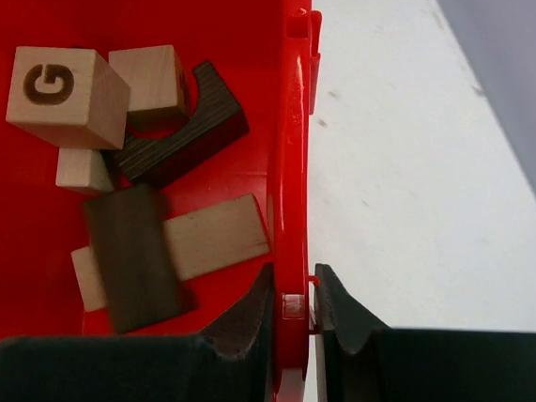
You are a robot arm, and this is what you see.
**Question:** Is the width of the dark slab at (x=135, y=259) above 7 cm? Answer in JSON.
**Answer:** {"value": false}

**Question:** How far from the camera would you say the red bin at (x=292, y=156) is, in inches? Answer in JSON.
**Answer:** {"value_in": 4.5}

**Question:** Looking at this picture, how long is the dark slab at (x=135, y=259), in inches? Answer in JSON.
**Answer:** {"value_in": 2.7}

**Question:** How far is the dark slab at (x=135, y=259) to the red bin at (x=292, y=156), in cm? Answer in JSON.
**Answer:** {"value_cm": 11.4}

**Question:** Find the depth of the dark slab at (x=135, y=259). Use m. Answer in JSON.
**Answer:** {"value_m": 0.184}

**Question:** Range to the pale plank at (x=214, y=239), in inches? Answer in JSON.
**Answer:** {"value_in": 8.0}

